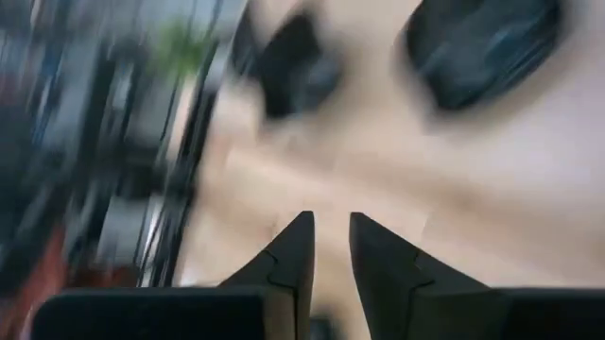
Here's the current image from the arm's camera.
**Question:** Calculate the distance from the spot at (561, 165) to the spot at (388, 75). Answer in cm. A rough figure will do.
**Answer:** ~22 centimeters.

**Question:** Please tell me the depth of the spot at (560, 197) as seen from the camera. Answer in cm. A rough figure will do.
**Answer:** ~27 centimeters.

**Question:** If I'm looking through this camera, how far away is the spot at (439, 153) (cm)? A rough figure will do.
**Answer:** ~35 centimeters.

